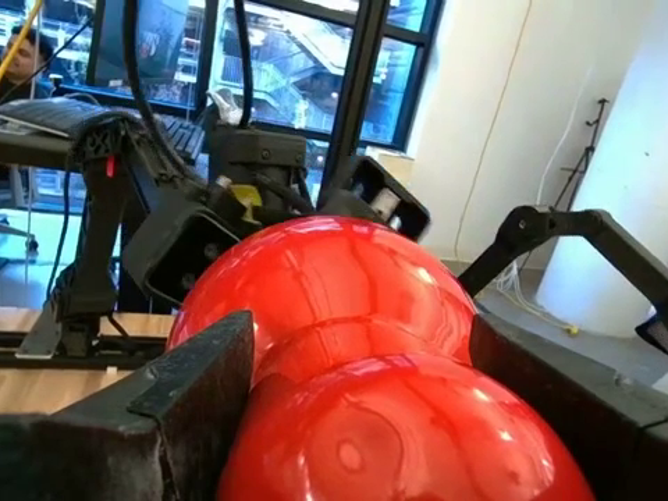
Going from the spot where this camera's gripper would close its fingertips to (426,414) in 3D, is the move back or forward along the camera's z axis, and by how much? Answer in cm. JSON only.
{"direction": "back", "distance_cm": 4.4}

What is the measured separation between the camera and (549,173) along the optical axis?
2608 mm

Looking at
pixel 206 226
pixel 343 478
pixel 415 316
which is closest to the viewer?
pixel 343 478

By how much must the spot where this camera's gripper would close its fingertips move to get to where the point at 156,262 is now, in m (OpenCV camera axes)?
(-0.085, -0.015, 0.092)

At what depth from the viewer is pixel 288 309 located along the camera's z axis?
4.42 inches

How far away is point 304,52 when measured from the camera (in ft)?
8.600

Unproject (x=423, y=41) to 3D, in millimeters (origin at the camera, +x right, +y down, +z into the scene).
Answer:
(478, -1123, 2448)

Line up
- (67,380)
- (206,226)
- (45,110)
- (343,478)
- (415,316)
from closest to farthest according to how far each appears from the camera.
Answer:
(343,478), (415,316), (206,226), (67,380), (45,110)

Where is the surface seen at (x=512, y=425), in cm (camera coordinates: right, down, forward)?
(2.6, 2.5, 6.6)

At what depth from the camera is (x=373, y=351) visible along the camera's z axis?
9.9cm

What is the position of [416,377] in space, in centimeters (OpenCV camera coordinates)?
(1.3, 2.0, 7.1)

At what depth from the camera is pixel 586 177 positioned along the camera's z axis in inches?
96.45

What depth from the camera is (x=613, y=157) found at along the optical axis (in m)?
2.303

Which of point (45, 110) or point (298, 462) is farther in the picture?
point (45, 110)

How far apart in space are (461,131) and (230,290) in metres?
2.516

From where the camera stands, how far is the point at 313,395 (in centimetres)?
7.1

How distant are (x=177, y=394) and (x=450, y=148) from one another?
255.4cm

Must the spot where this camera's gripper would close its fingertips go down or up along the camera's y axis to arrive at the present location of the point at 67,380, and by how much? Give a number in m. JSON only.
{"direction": "down", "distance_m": 0.181}

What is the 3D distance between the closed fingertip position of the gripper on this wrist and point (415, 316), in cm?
1.7

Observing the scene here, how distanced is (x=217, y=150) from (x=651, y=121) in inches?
98.45

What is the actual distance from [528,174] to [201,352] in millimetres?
2781

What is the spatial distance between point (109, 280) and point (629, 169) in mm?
2416

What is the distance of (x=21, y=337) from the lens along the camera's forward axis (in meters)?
0.727

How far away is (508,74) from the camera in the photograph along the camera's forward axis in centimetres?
238.9

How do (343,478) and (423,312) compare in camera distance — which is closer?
(343,478)

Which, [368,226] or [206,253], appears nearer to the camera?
[368,226]

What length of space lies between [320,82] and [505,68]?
101.7 cm
